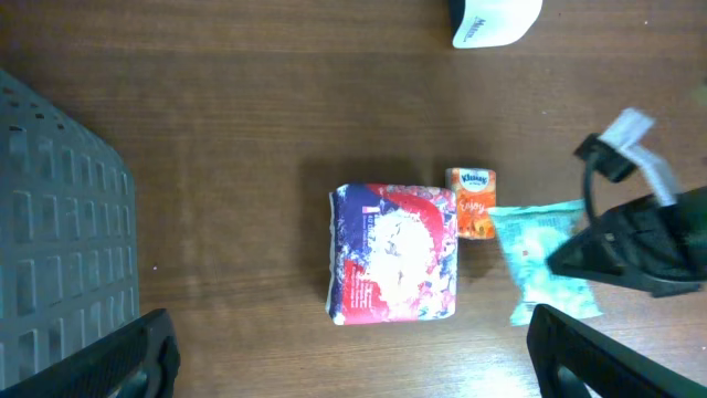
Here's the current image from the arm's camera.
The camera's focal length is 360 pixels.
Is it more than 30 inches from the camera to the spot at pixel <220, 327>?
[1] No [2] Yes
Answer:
[1]
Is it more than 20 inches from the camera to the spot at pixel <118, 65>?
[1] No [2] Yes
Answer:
[1]
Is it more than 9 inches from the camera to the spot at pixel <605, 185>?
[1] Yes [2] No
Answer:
[1]
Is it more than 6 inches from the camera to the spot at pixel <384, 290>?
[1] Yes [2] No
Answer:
[1]
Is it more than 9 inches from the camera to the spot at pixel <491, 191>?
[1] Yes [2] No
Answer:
[1]
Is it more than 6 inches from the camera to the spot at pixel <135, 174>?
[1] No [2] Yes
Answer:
[2]
